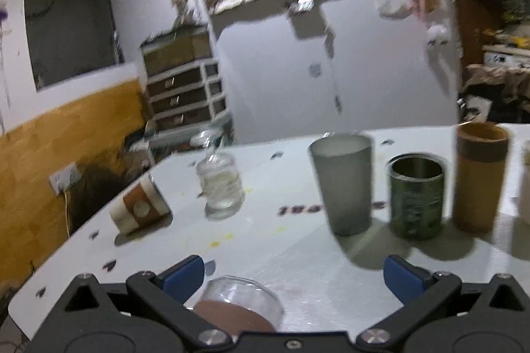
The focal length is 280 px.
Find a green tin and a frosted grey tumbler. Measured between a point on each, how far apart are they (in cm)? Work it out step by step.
Green tin: at (421, 206), depth ≈ 28.2 cm
Frosted grey tumbler: at (341, 157), depth ≈ 28.8 cm
Difference across the image ≈ 10.4 cm
Depth difference = 28.8 − 28.2 = 0.6 cm
Distance = √(difference across the image² + depth difference²) = √(10.4² + 0.6²) = 10.4 cm
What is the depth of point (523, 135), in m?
0.493
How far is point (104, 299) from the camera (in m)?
0.063
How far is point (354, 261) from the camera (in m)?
0.300
